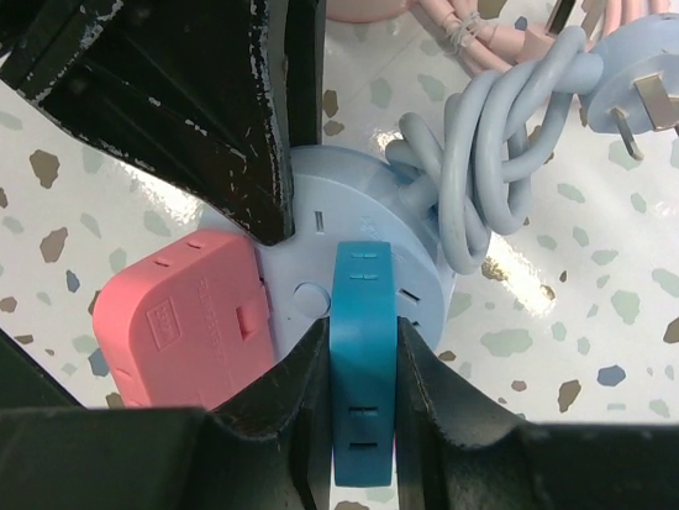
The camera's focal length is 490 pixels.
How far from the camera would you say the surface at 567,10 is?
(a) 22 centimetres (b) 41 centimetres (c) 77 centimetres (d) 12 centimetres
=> (a)
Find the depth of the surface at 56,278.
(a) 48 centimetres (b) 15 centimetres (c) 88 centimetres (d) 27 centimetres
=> (d)
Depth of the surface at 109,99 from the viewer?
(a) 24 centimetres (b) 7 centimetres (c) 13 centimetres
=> (c)
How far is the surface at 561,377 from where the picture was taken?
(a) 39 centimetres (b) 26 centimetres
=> (b)
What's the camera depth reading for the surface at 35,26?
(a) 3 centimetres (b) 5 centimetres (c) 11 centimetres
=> (c)
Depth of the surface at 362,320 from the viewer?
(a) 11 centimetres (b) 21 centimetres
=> (a)
